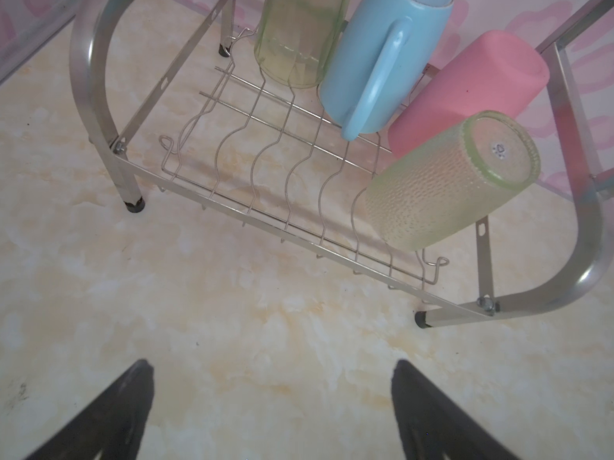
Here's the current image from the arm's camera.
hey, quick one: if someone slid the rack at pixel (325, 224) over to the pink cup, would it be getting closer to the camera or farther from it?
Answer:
closer
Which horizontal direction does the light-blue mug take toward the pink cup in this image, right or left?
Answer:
right
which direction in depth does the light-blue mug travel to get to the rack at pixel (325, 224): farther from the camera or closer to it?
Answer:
farther
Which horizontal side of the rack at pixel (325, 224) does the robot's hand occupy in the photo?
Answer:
left
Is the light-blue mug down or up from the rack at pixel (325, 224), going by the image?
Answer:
up
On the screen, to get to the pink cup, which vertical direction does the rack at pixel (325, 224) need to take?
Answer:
up
